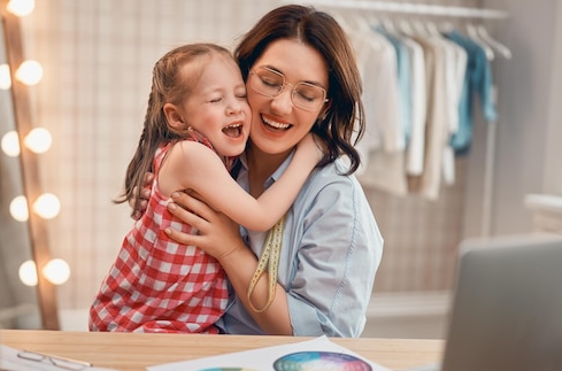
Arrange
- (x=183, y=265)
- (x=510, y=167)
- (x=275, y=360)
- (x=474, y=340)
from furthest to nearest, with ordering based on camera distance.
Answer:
(x=510, y=167) > (x=183, y=265) > (x=275, y=360) > (x=474, y=340)

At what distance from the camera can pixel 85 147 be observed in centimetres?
332

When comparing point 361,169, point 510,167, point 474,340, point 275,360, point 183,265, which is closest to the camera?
point 474,340

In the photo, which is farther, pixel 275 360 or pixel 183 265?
pixel 183 265

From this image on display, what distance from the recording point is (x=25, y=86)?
3.15m

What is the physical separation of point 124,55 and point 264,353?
2.48 metres

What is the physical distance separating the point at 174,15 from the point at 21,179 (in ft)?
3.32

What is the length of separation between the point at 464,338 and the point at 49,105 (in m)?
2.89

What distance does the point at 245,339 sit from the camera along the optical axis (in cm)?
119

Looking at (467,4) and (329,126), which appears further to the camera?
(467,4)

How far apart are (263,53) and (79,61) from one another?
6.49 ft

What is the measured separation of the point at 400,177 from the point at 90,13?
1577mm

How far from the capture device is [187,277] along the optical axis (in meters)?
1.42

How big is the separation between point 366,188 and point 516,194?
0.74m

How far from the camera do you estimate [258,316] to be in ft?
4.57

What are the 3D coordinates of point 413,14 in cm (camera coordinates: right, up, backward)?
(67, 87, -368)

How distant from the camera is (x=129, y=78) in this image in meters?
3.36

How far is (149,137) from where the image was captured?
1596 millimetres

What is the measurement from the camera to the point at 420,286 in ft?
12.7

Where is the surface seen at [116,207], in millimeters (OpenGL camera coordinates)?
(-765, -102, -3394)

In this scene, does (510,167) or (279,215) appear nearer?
(279,215)

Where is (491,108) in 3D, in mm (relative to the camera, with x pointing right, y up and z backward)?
(968, 354, -3314)

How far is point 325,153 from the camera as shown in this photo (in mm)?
1537
